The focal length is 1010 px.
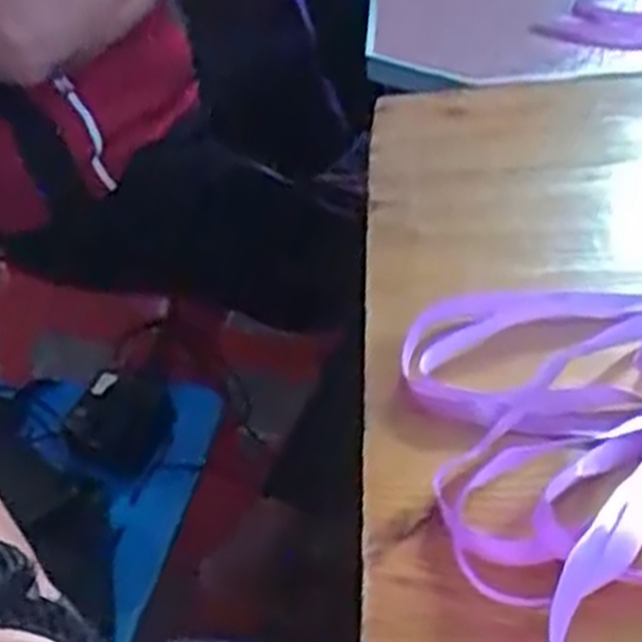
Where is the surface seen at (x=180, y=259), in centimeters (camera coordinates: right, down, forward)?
(-15.7, -6.7, 116.9)

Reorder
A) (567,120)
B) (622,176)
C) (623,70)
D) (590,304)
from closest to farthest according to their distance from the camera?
(590,304), (622,176), (567,120), (623,70)

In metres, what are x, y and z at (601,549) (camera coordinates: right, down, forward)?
(0.080, 0.065, 0.281)

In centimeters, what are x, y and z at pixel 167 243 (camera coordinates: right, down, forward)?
(-16.3, -8.1, 111.4)

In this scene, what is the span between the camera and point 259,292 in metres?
1.148

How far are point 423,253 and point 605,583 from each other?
0.795 ft

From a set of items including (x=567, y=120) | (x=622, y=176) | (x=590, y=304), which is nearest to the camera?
(x=590, y=304)

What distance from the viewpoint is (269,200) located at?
1108mm

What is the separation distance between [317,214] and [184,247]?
0.159m

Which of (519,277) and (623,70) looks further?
(623,70)

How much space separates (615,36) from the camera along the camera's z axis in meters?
0.692

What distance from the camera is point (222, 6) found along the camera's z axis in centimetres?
117.2

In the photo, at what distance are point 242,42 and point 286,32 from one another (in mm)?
71

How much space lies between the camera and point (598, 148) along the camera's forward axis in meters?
0.548

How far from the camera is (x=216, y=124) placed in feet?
4.032

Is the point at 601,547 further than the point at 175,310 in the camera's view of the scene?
No

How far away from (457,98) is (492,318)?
27.0 cm

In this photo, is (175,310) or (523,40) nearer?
(523,40)

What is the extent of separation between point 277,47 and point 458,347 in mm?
799

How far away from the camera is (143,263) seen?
112.0 centimetres

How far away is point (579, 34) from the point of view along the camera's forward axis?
73.4cm

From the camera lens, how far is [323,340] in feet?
3.715

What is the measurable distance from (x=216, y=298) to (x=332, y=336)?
0.519 feet
